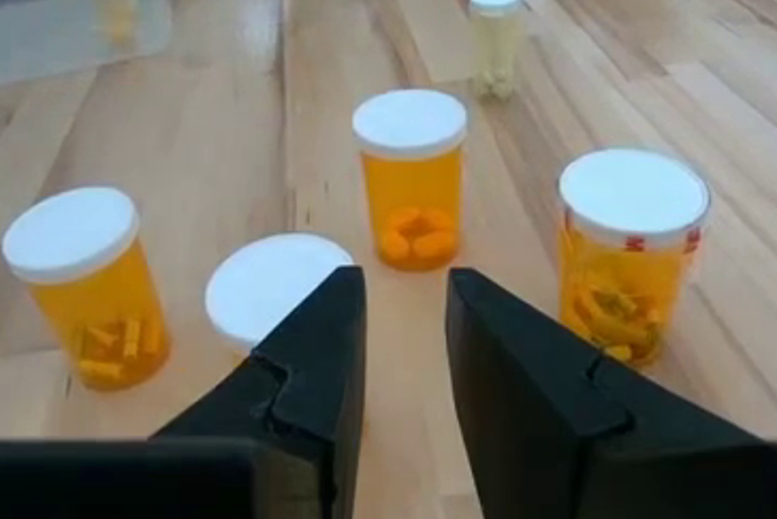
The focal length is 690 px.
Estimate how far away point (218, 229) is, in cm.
33.9
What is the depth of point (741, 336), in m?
0.253
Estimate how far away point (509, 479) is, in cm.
8.1
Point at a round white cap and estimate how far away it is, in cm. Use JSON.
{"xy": [278, 268], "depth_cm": 20.5}
